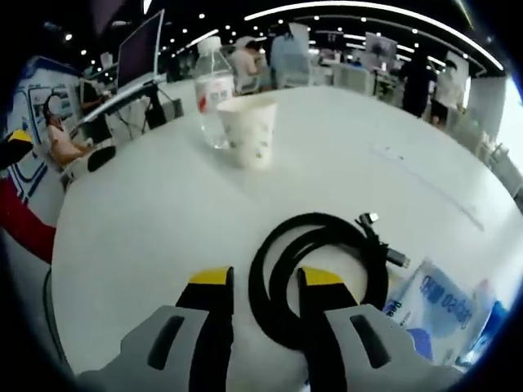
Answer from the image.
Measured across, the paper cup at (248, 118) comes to 6cm.
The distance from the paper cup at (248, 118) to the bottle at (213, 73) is 10cm.
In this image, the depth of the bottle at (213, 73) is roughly 18cm.
